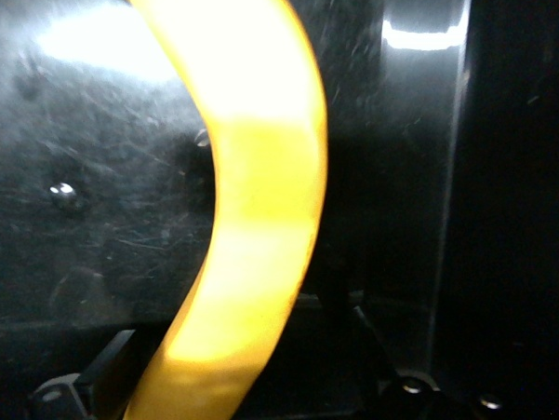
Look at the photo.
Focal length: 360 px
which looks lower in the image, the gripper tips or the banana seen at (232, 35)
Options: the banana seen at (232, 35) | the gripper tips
the gripper tips
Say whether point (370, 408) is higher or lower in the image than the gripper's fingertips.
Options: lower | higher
lower
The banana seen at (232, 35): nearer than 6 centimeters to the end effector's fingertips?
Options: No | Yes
No
